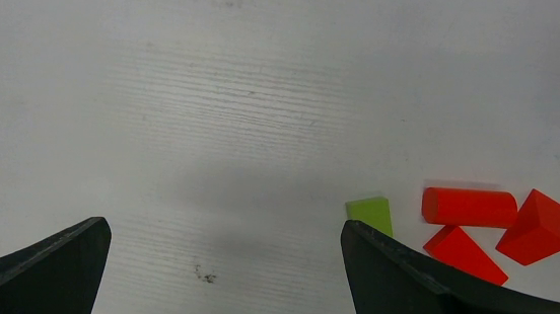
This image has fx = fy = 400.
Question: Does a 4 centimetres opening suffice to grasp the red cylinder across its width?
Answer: yes

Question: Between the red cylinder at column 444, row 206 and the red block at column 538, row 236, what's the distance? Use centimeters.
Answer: I'd say 6.4 centimetres.

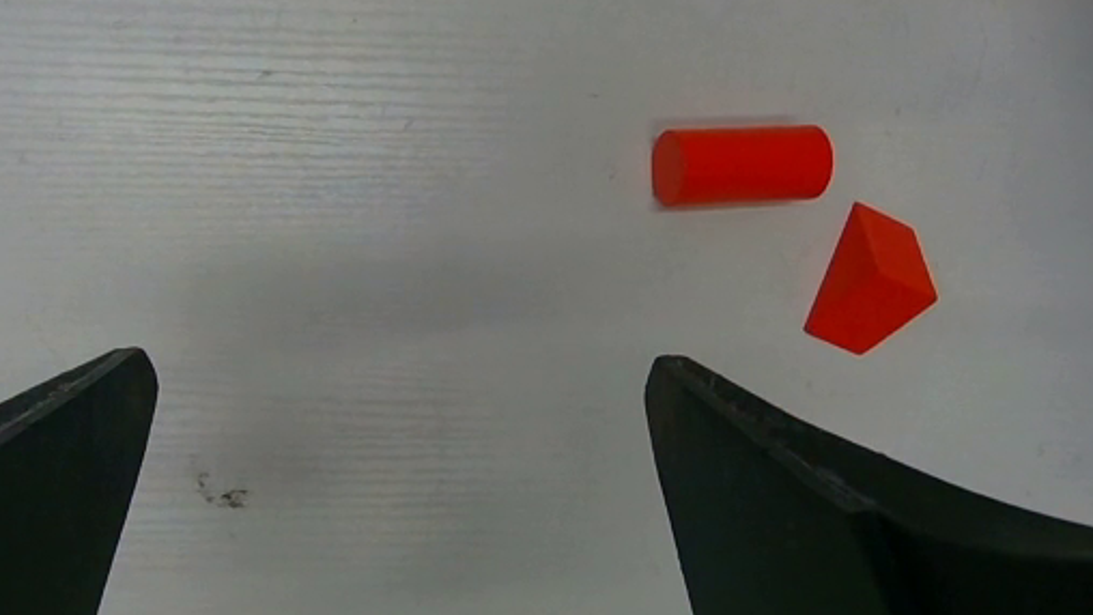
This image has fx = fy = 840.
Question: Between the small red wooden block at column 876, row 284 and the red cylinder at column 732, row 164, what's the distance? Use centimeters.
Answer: I'd say 6.4 centimetres.

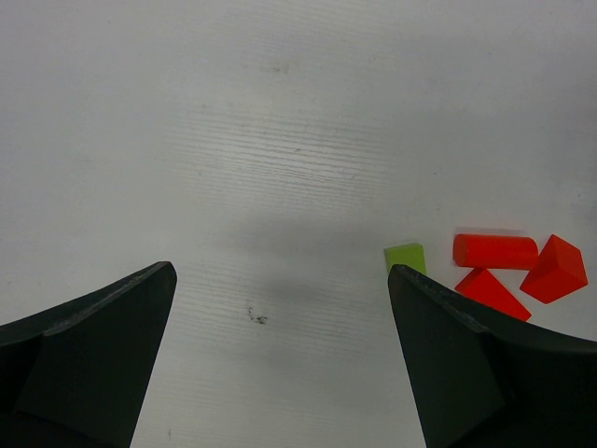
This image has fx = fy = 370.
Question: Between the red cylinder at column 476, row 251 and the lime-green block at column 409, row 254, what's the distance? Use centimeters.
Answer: I'd say 4.5 centimetres.

